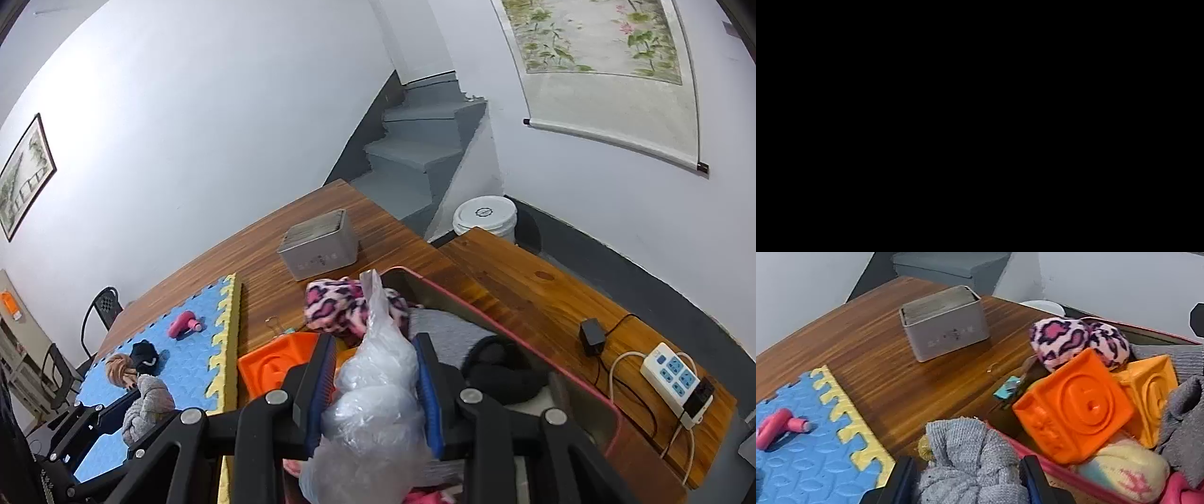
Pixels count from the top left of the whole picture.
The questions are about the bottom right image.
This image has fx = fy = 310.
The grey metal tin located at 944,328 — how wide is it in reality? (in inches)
Best guess: 4.3 in.

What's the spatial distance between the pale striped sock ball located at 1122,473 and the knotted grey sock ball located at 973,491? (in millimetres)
My estimate is 107 mm.

